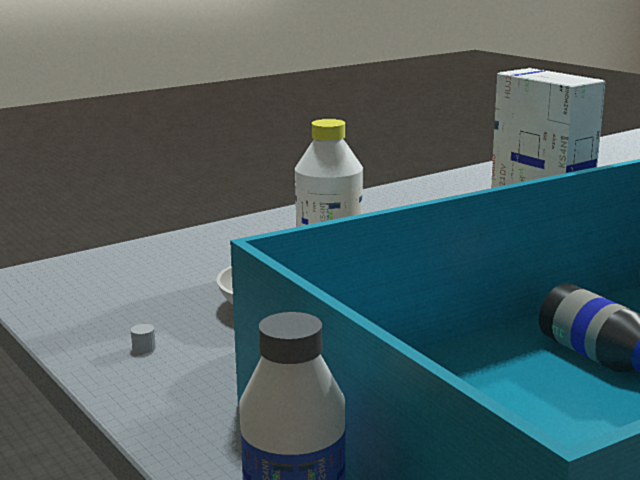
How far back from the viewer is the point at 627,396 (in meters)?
0.629

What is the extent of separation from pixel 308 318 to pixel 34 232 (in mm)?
2664

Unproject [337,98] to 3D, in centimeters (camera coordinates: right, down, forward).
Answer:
(9.7, -78.2, 504.2)

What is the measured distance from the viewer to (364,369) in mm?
472

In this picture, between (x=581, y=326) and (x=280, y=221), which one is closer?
(x=581, y=326)

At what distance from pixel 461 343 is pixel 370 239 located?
0.129 m

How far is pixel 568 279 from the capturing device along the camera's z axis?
763mm

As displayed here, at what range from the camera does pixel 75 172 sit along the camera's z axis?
3631 mm

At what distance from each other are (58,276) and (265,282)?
371 millimetres

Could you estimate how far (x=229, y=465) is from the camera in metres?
0.561

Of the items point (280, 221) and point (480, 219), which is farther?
point (280, 221)

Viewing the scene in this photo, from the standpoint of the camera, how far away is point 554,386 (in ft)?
2.112

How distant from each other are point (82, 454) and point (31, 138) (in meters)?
2.776

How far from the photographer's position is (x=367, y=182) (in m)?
3.449

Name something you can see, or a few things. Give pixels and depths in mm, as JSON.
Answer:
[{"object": "bottle", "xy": [292, 406], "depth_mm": 423}]

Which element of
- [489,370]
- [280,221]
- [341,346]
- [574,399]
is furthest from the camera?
[280,221]

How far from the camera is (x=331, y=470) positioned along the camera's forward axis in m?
0.439

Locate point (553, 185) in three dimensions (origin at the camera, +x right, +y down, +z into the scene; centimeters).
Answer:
(18.5, -4.3, 72.2)
